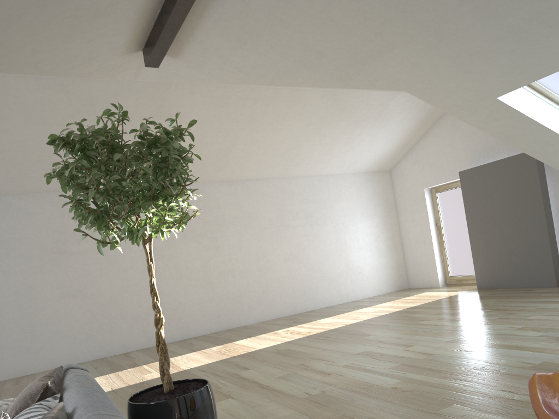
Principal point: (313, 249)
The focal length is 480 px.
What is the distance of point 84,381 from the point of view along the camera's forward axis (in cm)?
247

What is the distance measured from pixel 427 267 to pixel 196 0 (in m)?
7.64

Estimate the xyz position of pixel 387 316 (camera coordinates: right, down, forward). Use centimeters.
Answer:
(115, 104, 748)

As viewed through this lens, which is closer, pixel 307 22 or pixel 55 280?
pixel 307 22

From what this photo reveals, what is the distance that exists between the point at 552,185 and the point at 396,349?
4661 mm

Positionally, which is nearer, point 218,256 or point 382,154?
point 218,256

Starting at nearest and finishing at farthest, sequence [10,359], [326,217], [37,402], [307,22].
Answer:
[37,402], [307,22], [10,359], [326,217]

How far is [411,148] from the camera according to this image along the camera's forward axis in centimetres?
1057

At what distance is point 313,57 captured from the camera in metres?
5.04

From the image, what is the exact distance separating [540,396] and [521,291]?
6426 millimetres

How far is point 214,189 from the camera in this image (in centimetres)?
909

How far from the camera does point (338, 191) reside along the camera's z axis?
34.5 ft

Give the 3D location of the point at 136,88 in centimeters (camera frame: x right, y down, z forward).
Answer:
(-231, -212, 634)

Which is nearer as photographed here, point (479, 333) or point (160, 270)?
point (479, 333)

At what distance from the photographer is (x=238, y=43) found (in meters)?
5.02

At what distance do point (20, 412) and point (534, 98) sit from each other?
5.67 meters

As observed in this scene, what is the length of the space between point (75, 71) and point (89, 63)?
0.17 meters

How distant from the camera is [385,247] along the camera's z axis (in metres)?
11.0

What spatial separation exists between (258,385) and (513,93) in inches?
163

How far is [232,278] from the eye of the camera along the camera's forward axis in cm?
911

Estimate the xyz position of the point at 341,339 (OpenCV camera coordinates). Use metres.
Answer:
(0.36, 1.15, 6.18)

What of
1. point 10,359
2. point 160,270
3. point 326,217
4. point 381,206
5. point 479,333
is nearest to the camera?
point 479,333

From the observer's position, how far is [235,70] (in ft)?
18.2
